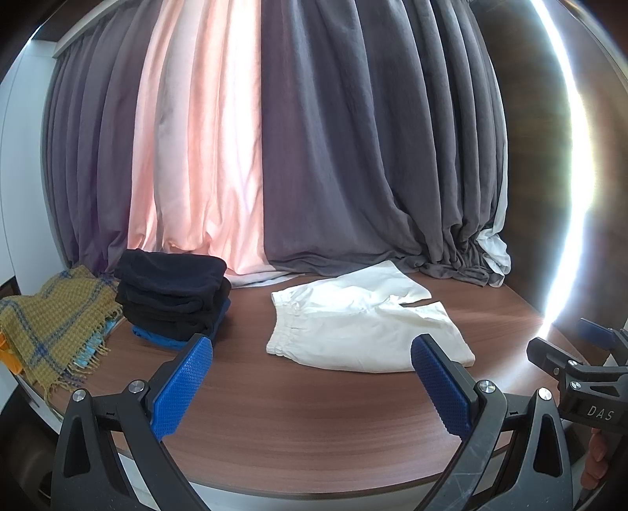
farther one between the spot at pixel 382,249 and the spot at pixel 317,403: the spot at pixel 382,249
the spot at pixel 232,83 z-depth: 487 mm
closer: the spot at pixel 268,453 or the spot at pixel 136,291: the spot at pixel 268,453
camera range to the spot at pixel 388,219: 670 mm
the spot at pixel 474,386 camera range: 64 mm
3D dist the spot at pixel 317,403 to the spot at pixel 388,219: 532 mm
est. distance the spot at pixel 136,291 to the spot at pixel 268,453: 393 mm
